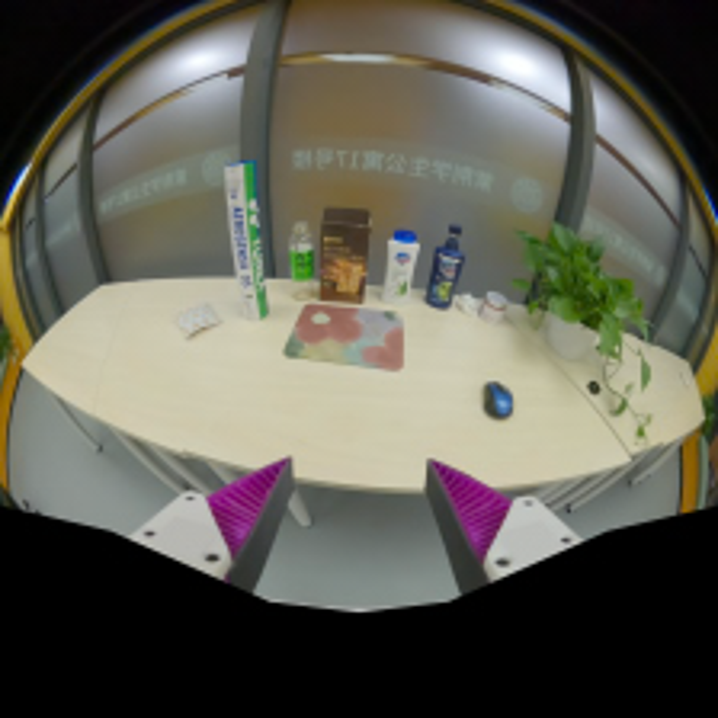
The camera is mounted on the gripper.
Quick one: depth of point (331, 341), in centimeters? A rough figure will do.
about 54 centimeters
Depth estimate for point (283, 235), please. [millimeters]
about 636 millimeters
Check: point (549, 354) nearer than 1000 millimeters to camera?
yes
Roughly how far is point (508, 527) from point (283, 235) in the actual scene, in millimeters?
about 712 millimeters
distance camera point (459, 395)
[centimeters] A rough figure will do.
about 45 centimeters
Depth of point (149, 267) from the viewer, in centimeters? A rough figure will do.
about 65 centimeters
